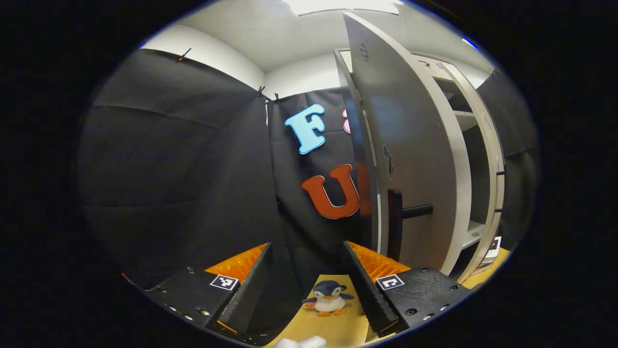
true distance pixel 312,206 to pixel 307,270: 547 mm
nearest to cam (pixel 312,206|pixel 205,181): Pixel 205,181
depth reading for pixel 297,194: 908 mm
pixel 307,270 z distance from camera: 906 mm
